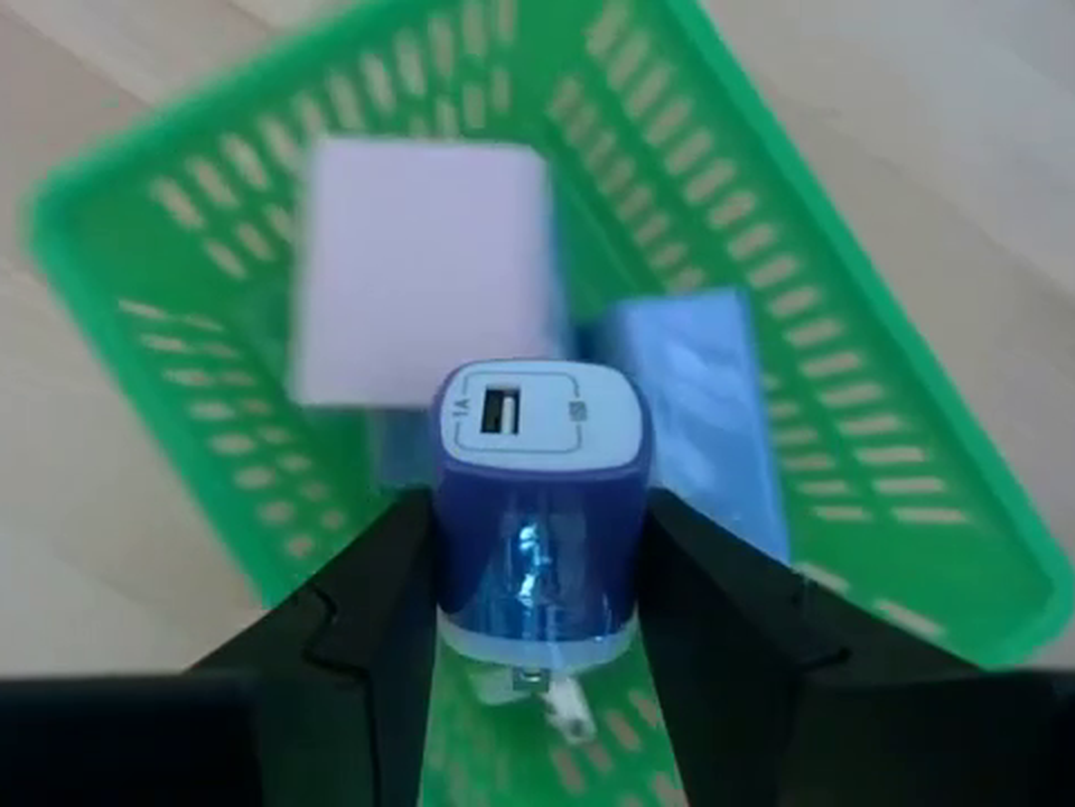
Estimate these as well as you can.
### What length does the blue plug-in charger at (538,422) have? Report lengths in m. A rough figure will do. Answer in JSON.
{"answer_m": 0.04}

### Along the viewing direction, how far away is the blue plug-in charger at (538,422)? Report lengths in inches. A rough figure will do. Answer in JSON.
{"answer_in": 4}

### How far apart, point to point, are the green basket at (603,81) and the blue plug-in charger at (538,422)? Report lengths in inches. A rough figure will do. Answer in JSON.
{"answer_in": 3}

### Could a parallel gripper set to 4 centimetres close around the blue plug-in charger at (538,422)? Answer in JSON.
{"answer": true}

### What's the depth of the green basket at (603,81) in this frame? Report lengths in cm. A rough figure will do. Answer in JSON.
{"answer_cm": 14}

